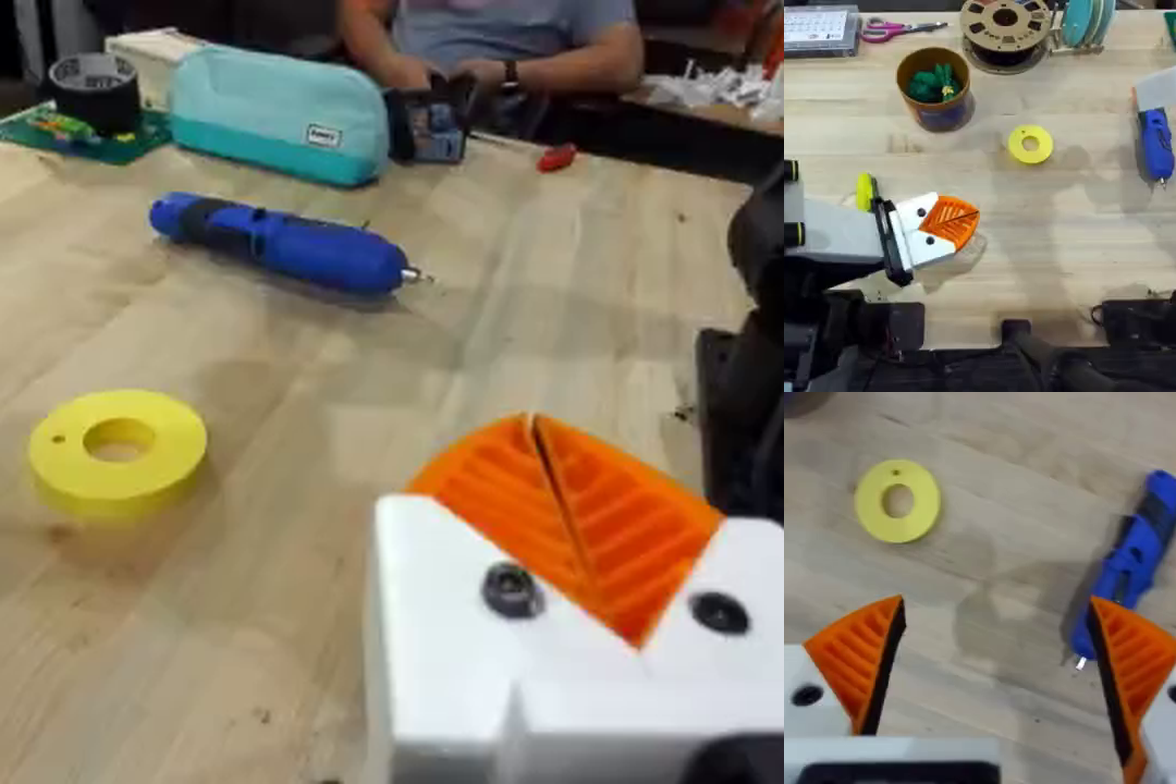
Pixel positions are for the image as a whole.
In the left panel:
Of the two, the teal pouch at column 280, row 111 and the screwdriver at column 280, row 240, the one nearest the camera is the screwdriver.
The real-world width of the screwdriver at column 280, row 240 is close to 0.045 m.
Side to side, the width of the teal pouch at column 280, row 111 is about 0.105 m.
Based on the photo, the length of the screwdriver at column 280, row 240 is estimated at 0.214 m.
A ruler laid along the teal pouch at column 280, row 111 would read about 0.230 m.
